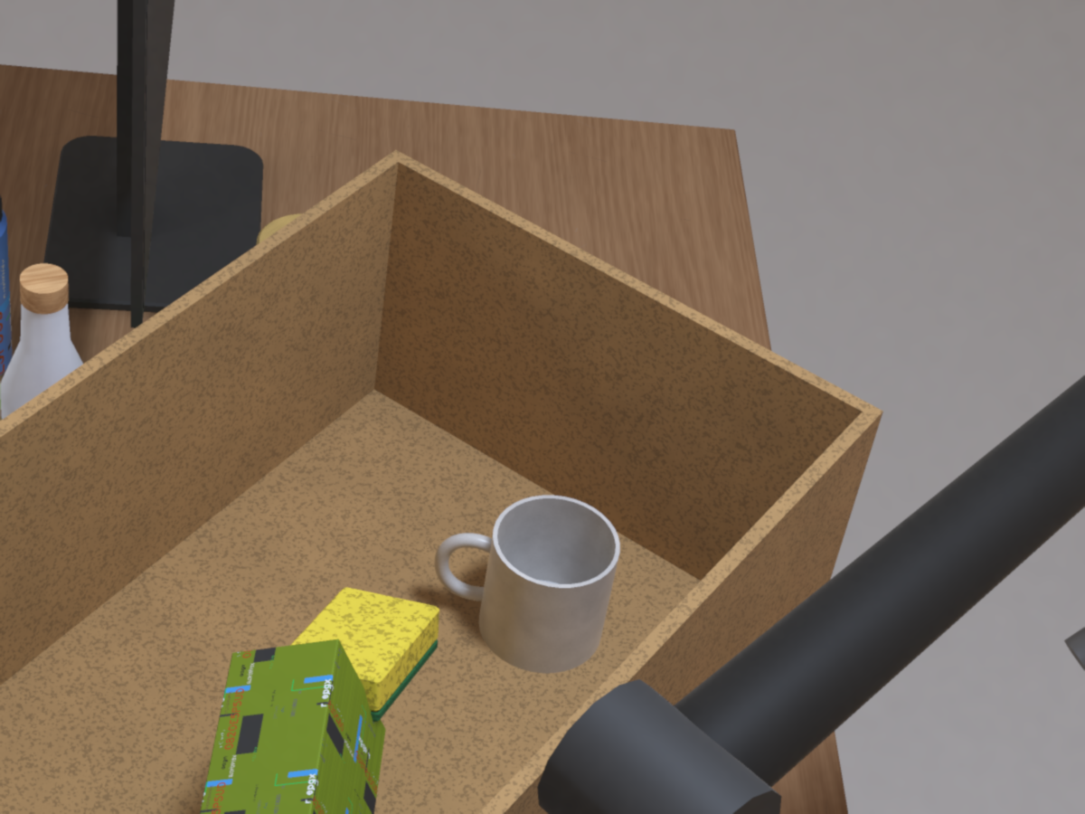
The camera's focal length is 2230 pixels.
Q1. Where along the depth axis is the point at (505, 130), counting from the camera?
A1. That's 2.0 m.

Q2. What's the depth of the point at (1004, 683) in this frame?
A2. 2.9 m or so.

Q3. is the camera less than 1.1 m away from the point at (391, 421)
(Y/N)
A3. N

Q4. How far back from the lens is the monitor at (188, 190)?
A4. It's 1.9 m away.

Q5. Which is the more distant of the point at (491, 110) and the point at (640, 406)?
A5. It's the point at (491, 110).

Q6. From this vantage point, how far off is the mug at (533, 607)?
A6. Maybe 1.5 m.

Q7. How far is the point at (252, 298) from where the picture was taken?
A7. That's 1.5 m.

